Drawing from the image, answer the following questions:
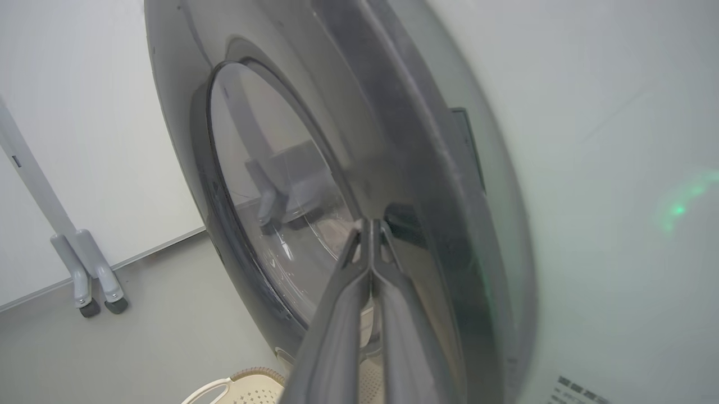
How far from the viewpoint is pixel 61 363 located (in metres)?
0.625

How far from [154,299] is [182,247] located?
0.649ft

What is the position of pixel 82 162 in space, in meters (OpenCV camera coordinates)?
(-0.738, -0.099, 0.724)

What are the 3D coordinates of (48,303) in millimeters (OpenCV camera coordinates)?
(-948, 322, 803)

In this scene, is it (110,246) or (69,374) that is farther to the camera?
(110,246)

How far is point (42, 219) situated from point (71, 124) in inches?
10.92

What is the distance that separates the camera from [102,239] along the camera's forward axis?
2.618ft

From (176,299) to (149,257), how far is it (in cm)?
24.5

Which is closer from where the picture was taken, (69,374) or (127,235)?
(69,374)

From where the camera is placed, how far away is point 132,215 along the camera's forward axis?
2.670 feet

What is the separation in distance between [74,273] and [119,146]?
406mm

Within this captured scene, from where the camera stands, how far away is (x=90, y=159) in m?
0.731

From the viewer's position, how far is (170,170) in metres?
0.816

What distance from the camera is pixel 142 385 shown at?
599mm

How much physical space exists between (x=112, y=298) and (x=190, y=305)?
23.7 cm

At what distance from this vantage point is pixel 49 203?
71.6 cm

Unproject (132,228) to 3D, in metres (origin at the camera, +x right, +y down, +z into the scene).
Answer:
(-0.676, 0.088, 0.823)

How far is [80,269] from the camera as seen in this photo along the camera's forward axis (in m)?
0.789

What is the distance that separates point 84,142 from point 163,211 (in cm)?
26.3

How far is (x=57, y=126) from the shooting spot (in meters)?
0.677
